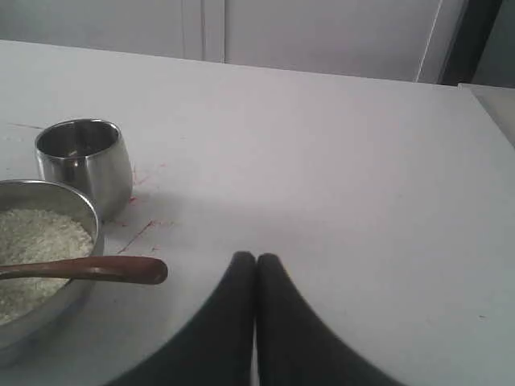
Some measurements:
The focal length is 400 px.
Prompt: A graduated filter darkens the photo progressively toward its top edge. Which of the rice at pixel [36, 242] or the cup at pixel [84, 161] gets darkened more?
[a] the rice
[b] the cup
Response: [b] the cup

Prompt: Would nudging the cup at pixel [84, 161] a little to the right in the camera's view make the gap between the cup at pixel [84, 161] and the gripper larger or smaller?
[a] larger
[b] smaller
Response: [b] smaller

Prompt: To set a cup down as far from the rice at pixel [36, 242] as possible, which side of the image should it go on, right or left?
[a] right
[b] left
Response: [a] right

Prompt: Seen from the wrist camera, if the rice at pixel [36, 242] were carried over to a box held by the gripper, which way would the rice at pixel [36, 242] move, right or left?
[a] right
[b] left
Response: [a] right

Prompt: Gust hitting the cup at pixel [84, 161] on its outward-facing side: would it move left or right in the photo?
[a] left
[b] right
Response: [b] right

